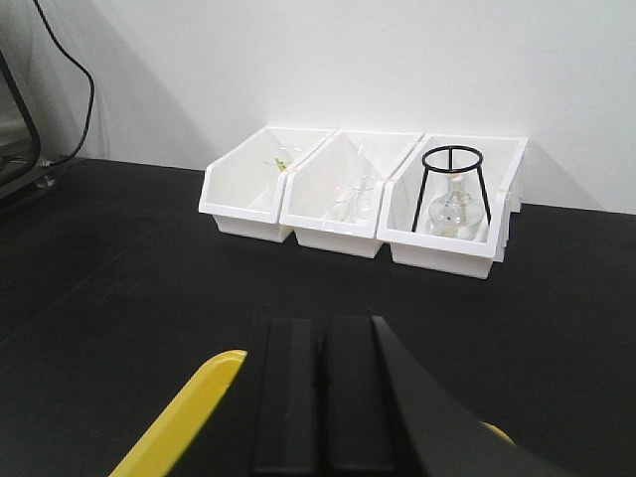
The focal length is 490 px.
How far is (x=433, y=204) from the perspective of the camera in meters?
0.701

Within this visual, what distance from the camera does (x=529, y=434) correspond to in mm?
452

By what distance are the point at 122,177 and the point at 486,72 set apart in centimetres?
80.8

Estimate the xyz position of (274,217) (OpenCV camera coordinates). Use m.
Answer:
(-0.064, -0.006, 0.742)

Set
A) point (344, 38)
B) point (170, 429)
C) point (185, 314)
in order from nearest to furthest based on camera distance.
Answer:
point (170, 429) < point (185, 314) < point (344, 38)

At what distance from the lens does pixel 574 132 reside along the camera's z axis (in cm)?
69.7

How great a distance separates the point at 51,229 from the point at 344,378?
1007 mm

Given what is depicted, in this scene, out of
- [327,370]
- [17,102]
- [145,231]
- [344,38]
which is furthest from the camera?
[17,102]

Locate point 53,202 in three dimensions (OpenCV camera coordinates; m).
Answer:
(-0.564, -0.041, 1.062)

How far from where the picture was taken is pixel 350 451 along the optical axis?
7.5 centimetres

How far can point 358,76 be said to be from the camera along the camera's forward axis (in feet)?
2.635

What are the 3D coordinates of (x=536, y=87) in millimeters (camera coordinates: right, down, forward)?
(303, -185, 689)

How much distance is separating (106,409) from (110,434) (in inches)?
1.47

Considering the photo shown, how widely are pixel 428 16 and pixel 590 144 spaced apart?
0.950 ft

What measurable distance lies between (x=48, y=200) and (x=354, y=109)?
70.2cm

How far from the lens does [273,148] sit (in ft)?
3.061

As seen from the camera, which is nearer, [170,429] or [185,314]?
[170,429]

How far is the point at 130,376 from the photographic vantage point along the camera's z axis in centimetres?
58.8

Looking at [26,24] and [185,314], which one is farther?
[26,24]

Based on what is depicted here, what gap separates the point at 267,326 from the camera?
106mm

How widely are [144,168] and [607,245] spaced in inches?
37.07

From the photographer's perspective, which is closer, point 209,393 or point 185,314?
point 209,393

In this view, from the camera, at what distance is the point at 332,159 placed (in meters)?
0.831
